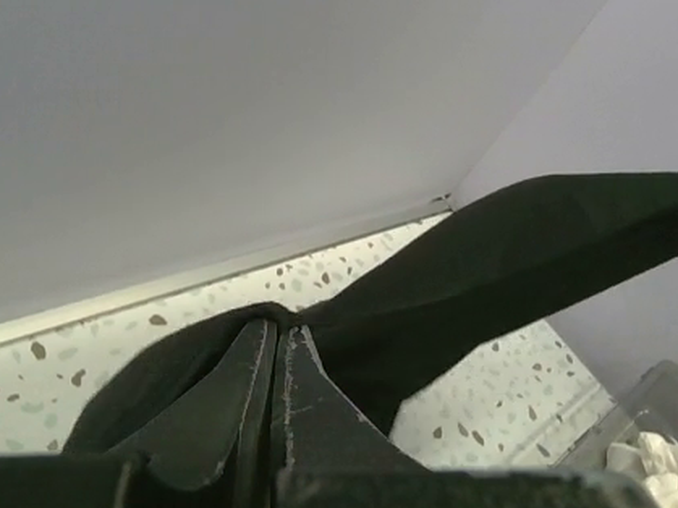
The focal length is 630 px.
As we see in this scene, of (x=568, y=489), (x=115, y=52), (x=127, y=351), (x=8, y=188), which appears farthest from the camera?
(x=127, y=351)

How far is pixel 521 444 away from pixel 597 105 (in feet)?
1.680

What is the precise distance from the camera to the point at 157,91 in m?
0.506

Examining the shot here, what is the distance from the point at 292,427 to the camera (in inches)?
3.30

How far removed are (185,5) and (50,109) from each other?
126mm

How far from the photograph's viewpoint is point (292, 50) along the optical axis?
1.865 feet

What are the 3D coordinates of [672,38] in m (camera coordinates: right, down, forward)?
(0.463, -0.300, 0.874)

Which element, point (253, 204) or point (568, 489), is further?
point (253, 204)

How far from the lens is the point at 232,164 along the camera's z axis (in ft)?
2.136

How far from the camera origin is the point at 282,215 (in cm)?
80.9

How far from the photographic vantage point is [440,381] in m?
0.834

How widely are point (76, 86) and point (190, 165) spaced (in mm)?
170

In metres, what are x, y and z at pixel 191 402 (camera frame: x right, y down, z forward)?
(-0.022, 0.022, 0.094)

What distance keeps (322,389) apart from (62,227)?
528 millimetres

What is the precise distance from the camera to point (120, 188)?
57.1 centimetres

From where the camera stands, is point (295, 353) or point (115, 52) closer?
point (295, 353)

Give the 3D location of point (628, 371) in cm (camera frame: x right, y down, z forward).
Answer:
(45.4, 18.3, 101.3)

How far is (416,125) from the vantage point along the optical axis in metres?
0.850

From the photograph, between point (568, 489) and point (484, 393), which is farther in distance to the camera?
point (484, 393)

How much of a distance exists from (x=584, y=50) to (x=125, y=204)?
0.730 meters

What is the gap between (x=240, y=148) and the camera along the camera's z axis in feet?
2.093

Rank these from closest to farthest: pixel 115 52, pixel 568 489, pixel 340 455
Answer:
pixel 568 489 → pixel 340 455 → pixel 115 52

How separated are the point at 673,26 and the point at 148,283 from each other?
0.780 metres
